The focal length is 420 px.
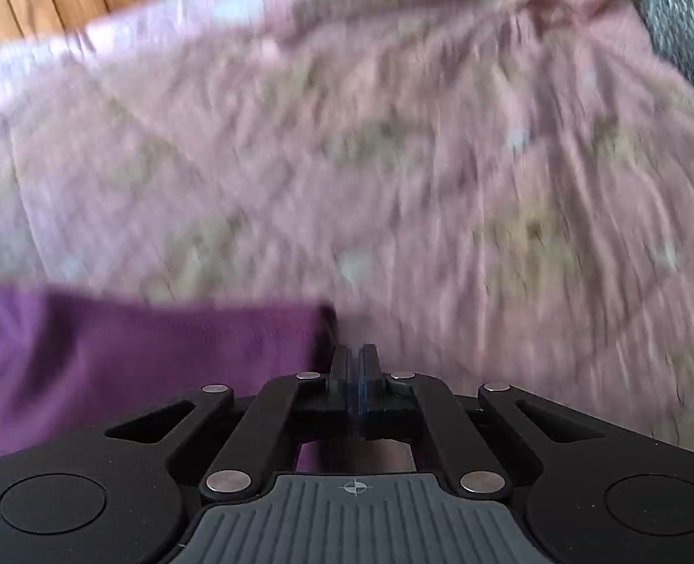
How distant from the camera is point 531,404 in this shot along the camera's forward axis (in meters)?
0.08

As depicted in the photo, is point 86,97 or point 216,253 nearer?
point 216,253

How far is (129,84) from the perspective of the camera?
36.6 centimetres

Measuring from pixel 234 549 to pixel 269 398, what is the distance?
1.67 inches

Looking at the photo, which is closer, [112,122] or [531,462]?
[531,462]

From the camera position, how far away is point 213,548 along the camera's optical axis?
44 mm

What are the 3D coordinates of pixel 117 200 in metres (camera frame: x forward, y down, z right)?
(0.259, -0.053, -0.156)

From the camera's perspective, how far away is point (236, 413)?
0.09 metres

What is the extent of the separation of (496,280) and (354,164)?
11.0 centimetres

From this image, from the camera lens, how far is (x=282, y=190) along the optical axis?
24.2cm

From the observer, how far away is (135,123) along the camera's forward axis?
317mm

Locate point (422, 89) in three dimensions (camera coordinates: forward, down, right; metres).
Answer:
(0.290, -0.140, 0.055)

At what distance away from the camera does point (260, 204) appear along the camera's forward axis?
238 mm

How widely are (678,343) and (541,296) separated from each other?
0.242 feet

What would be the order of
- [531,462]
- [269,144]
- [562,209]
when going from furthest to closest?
[269,144] > [562,209] > [531,462]

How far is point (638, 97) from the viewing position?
267mm

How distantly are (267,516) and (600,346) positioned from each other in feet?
0.54
